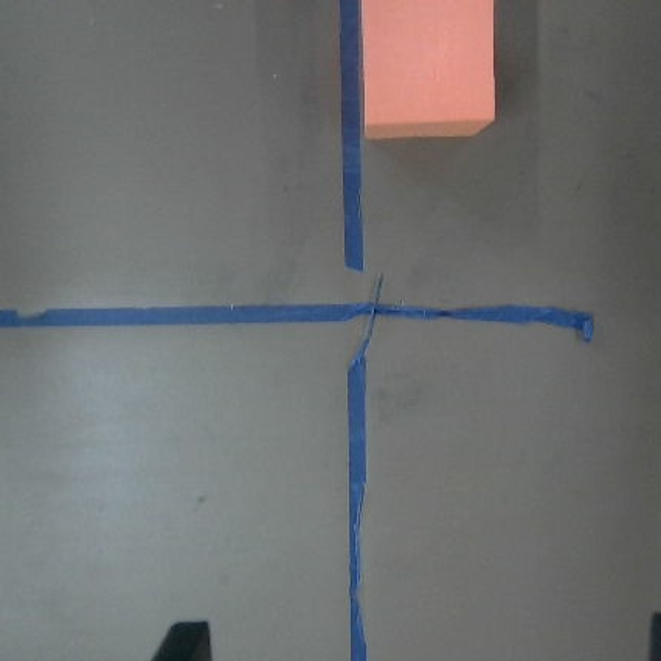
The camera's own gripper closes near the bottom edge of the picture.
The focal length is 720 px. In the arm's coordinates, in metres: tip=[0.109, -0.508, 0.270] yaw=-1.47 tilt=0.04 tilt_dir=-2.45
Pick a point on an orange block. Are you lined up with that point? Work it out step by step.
Orange block: pixel (425, 47)
Spot straight below the gripper: (385, 410)
Error right in the image: about 0.019 m
Error up in the image: about 0.181 m
Image right, in the arm's axes = (cos(yaw), sin(yaw)) = (cos(-1.47), sin(-1.47)) = (0.101, -0.995)
Image up, in the arm's axes = (-sin(yaw), cos(yaw)) = (0.995, 0.101)
Move = error right * image right + error up * image up = 0.019 * (0.101, -0.995) + 0.181 * (0.995, 0.101) = (0.182, -0.001) m
Target = tip + move = (0.109, -0.508) + (0.182, -0.001) = (0.291, -0.509) m
Length of the move = sqrt(0.182^2 + (-0.001)^2) = 0.182 m
Lined up (within 0.02 m)? 0.182 >= 0.02, so no
